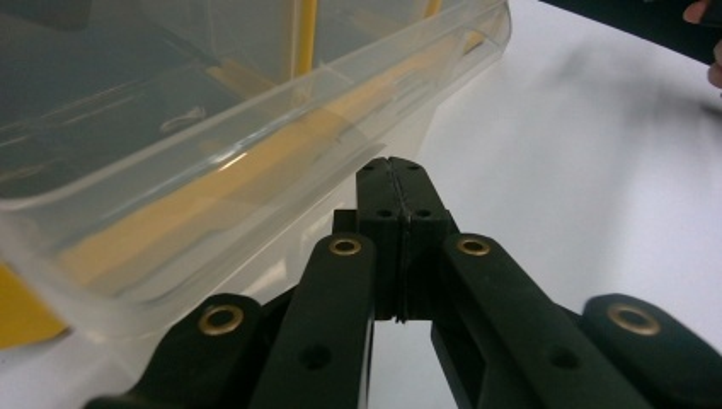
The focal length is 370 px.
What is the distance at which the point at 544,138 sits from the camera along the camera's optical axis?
0.261 meters

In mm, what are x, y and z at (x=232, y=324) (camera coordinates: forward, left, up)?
(60, 21, -20)

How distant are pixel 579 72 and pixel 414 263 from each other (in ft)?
1.195

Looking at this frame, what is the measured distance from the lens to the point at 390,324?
14.5 centimetres

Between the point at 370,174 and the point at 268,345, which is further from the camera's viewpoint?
the point at 370,174

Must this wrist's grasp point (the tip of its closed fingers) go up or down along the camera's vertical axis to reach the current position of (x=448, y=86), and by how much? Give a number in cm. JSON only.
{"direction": "up", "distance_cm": 9.9}

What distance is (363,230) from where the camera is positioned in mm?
84

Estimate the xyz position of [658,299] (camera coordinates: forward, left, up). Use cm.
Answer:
(17.9, -14.6, -4.7)

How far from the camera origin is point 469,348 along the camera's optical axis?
0.069m

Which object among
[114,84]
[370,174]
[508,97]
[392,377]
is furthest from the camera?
[508,97]

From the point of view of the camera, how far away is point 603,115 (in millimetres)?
302

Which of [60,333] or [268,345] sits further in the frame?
[60,333]

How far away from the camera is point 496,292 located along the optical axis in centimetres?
6.2

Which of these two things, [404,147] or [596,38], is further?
[596,38]

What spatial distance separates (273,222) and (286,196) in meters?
0.017

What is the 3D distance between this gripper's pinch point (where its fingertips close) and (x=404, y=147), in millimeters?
122

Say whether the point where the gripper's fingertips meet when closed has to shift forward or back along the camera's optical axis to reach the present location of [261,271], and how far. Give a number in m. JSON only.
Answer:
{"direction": "forward", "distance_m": 0.043}

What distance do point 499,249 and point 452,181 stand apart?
14.0cm

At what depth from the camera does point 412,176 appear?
0.108m

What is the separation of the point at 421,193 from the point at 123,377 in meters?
0.111

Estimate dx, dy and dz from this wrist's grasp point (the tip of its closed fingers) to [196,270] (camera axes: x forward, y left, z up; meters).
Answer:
(0.033, 0.075, -0.020)

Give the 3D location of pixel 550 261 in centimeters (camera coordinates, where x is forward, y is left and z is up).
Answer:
(18.3, -9.6, -2.9)

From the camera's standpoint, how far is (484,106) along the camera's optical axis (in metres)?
0.276

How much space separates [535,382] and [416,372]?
0.098 meters

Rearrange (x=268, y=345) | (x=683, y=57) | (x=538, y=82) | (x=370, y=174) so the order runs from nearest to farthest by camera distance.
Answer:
1. (x=268, y=345)
2. (x=370, y=174)
3. (x=538, y=82)
4. (x=683, y=57)

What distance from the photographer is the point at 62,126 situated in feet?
0.660

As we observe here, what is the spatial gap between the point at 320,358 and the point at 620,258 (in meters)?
0.201
